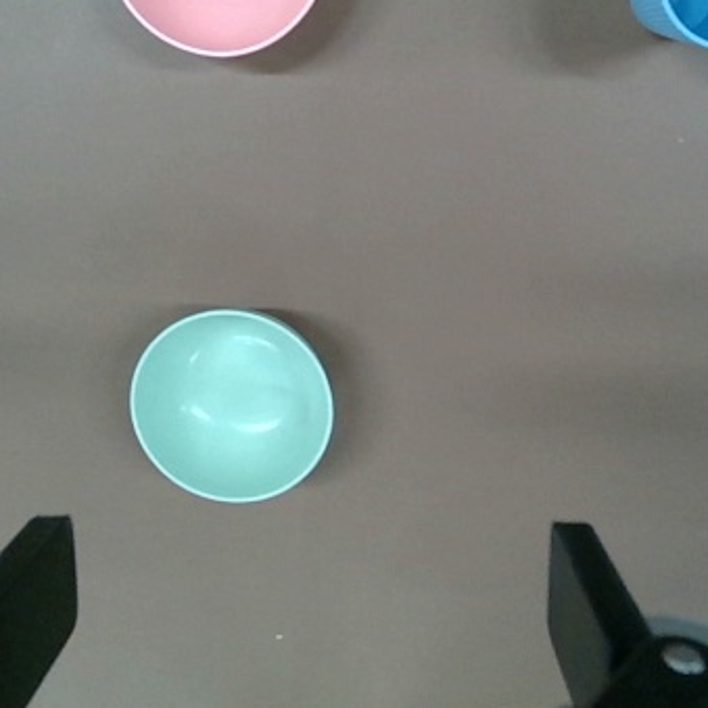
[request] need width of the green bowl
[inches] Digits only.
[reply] 5.4
